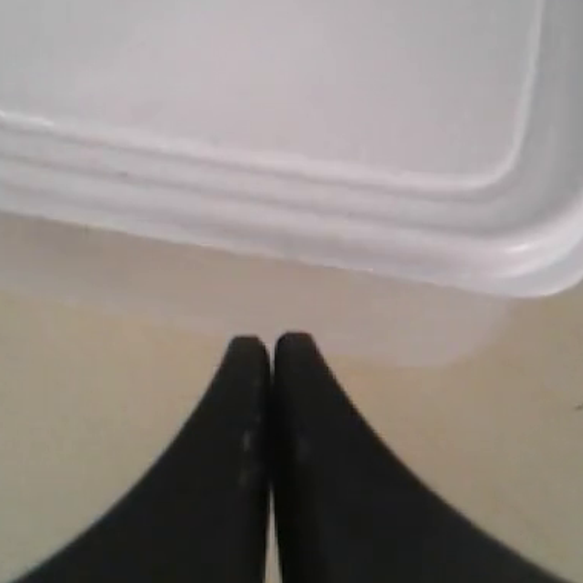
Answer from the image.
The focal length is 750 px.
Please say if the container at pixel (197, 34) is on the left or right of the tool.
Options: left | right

left

